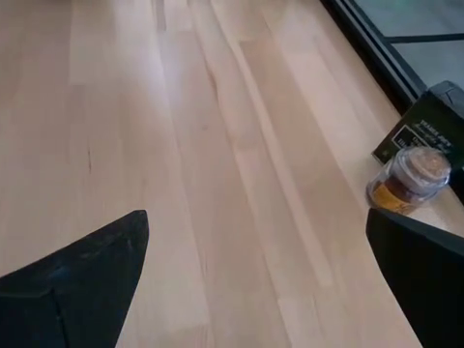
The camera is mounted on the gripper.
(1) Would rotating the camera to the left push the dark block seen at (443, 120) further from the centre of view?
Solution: Yes.
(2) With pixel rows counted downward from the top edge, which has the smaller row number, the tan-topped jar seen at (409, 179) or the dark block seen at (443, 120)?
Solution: The dark block.
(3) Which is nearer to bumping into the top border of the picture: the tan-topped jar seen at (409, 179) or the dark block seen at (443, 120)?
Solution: The dark block.
